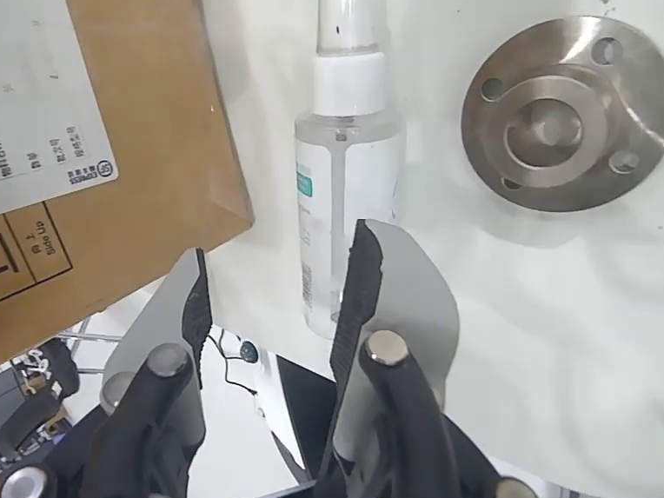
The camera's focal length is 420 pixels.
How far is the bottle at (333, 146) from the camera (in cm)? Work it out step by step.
Actual size ≈ 3.9 cm
Edges: (295, 146), (402, 146)
Apparent size = 402 - 295 = 107 px
Depth = focal length * actual size / apparent size = 420 * 3.9 / 107 = 15.3 cm
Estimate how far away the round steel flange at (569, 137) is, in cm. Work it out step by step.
Actual size ≈ 5.4 cm
Edges: (569, 17), (569, 210)
Apparent size = 210 - 17 = 193 px
Depth = focal length * actual size / apparent size = 420 * 5.4 / 193 = 11.8 cm
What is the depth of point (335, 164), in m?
0.15
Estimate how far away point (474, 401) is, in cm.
18.9
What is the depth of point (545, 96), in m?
0.12
